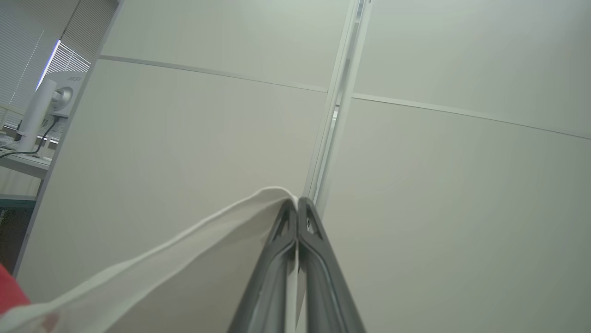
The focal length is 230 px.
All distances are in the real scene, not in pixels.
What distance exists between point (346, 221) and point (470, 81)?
495mm

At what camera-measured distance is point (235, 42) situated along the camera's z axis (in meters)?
0.681

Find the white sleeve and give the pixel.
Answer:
[162, 268]

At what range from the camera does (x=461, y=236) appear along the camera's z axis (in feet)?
1.714

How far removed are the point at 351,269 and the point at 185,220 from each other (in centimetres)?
43.7

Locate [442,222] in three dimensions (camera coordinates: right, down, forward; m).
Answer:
(0.356, 0.136, 0.535)

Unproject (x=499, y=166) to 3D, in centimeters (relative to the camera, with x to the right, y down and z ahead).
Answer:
(50.5, 0.2, 54.1)

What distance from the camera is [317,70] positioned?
63.7 cm

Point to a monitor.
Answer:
(51, 101)

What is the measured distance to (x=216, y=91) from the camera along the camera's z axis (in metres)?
0.655

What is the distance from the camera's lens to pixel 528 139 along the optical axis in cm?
54.3

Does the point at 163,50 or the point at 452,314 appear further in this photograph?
the point at 163,50

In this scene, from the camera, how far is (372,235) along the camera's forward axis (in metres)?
0.544

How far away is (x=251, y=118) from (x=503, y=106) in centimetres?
66.0

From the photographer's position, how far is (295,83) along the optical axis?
0.636m

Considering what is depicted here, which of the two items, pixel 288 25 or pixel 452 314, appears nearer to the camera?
pixel 452 314

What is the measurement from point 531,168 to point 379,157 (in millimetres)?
368

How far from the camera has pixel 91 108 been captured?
27.06 inches
